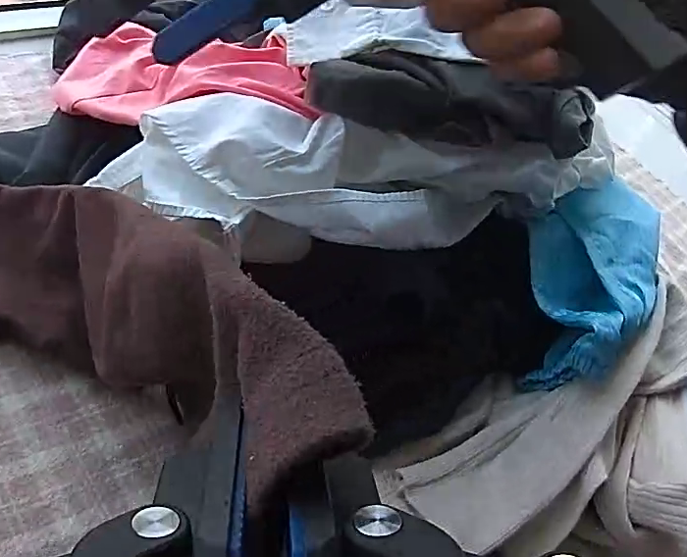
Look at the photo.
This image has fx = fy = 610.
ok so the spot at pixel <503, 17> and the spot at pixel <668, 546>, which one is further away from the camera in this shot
The spot at pixel <668, 546>
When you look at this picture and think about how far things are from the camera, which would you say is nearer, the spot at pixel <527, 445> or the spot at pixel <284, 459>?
The spot at pixel <284, 459>
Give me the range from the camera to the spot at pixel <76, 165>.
~42.8 cm
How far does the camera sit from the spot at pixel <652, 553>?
~33.7 cm
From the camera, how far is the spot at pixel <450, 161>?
~36.3 cm
